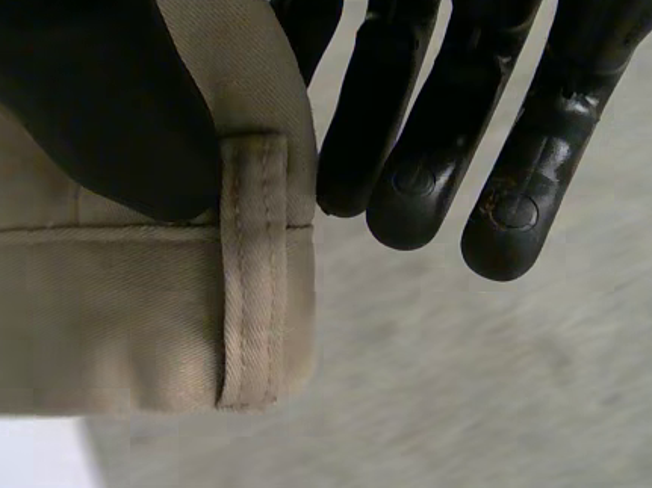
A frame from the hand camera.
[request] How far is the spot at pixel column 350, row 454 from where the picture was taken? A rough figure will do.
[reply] Roughly 68 cm from the viewpoint.
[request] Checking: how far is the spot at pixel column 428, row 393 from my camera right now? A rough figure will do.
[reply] I'd estimate 68 cm.
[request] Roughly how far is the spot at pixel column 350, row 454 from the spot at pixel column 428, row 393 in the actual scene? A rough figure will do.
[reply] Approximately 11 cm.
